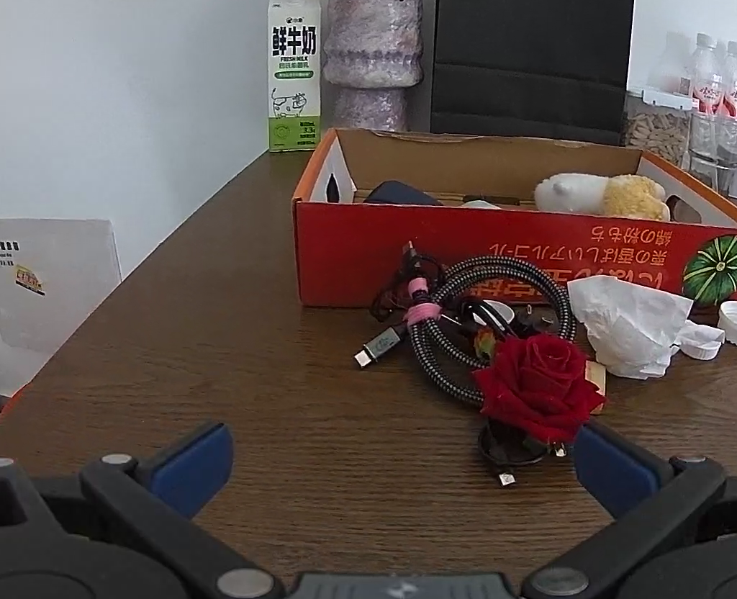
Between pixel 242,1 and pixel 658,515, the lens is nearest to pixel 658,515.
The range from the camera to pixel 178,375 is 11 inches.
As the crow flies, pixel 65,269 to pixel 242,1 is 25 inches.
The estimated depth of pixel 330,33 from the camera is 25 inches.
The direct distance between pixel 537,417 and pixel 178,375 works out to 7 inches.
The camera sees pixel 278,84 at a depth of 26 inches.
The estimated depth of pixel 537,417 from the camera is 8 inches.
